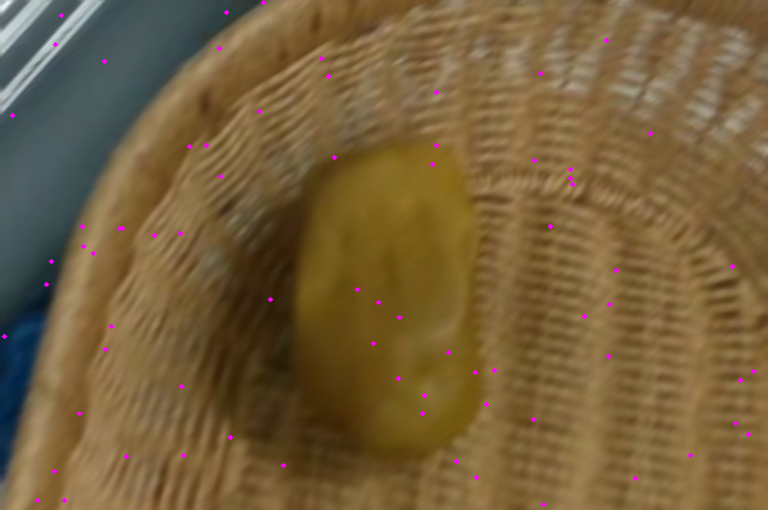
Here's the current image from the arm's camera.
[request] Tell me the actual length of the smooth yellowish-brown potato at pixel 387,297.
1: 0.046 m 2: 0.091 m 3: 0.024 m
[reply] 2: 0.091 m
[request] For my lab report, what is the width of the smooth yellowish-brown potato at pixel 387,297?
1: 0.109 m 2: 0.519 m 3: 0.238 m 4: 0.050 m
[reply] 4: 0.050 m
